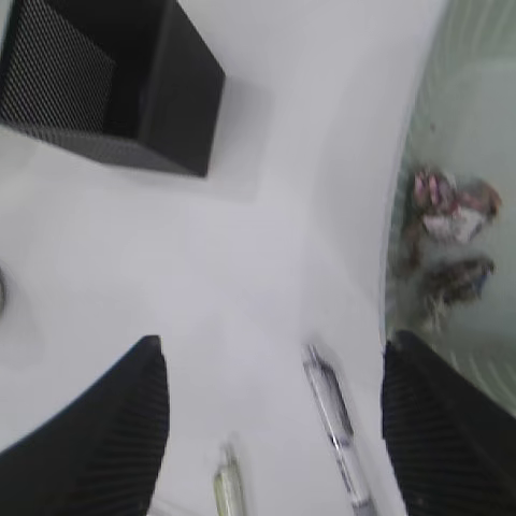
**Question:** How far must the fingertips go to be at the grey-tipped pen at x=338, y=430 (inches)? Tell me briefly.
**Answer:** 7.8 inches in a straight line.

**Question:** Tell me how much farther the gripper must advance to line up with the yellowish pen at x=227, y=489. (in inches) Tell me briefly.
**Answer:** Around 4.7 inches to go.

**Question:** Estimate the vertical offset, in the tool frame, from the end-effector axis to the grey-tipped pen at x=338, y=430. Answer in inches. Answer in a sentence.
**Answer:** Shift 5.9 inches down.

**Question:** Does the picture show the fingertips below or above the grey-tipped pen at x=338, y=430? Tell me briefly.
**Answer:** In the picture, the fingertips are above the grey-tipped pen at x=338, y=430.

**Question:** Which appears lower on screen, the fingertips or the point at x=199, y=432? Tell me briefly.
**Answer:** In the image, the point at x=199, y=432 appears lower than the fingertips.

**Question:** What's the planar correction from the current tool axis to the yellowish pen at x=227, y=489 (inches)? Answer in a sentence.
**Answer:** Move 1.0 inches left and 7.3 inches down.

